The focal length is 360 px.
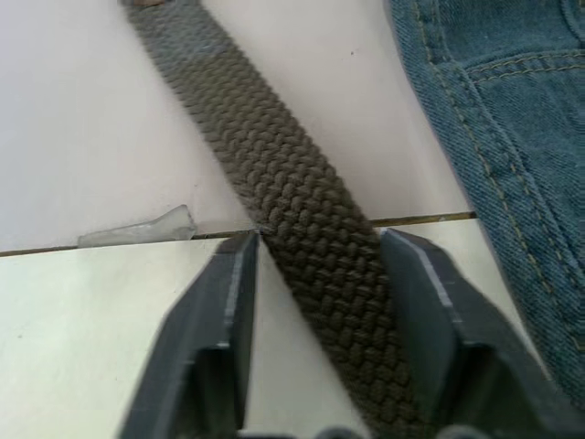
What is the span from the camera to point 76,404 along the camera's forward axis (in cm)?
9.7

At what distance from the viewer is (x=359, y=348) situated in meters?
0.09

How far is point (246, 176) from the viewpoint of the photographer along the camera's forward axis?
10.6 centimetres

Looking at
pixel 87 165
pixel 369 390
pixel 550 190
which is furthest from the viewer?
pixel 87 165

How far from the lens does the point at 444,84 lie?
0.428 ft

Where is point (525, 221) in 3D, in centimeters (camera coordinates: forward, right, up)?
(10.4, 6.8, -0.1)

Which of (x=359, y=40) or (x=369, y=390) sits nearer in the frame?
(x=369, y=390)

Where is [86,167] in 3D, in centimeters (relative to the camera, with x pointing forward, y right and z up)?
(13.1, -7.5, 1.9)

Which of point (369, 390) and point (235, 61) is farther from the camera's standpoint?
point (235, 61)

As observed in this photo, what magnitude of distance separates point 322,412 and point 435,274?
0.154ft

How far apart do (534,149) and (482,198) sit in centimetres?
2.4

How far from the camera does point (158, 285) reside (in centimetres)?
11.0

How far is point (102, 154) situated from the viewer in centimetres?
13.3

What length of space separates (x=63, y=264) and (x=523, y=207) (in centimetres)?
14.4

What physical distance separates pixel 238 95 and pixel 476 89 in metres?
0.09

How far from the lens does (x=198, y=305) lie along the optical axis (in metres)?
0.07

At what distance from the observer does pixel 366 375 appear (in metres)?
0.09

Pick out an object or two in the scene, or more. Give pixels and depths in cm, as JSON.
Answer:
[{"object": "belt", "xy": [302, 206], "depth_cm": 9.9}]
